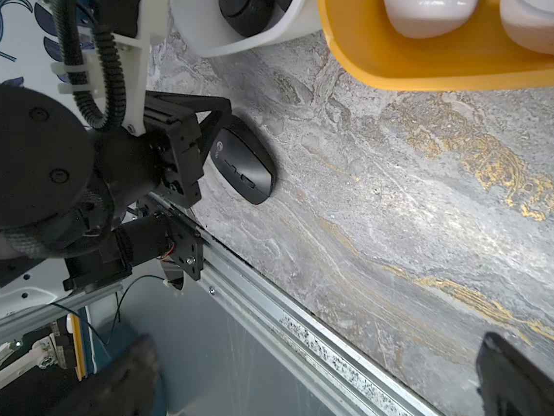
What is the forward (approach-axis) distance from the jaw tips to the yellow bin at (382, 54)?
13.2 cm
So if I just push forward from here, do I pass within 3 cm of the yellow bin? Yes or no?
No
